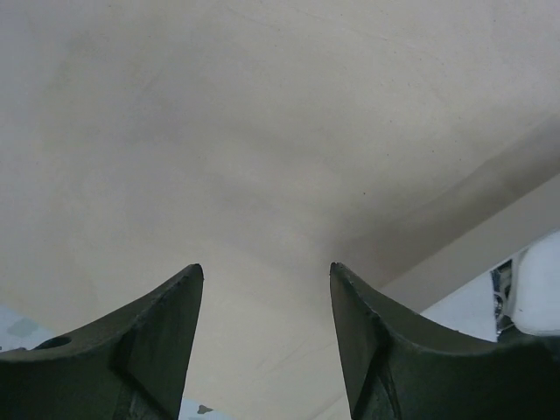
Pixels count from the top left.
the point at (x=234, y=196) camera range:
23.2 cm.
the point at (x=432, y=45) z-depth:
20.3 cm.
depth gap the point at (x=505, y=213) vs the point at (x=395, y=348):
17.1 cm.
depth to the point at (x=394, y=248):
25.0 cm.
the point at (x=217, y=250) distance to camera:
24.5 cm.
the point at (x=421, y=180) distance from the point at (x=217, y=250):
15.1 cm.
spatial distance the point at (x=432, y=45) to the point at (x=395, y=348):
19.7 cm.
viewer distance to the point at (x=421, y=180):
23.3 cm.
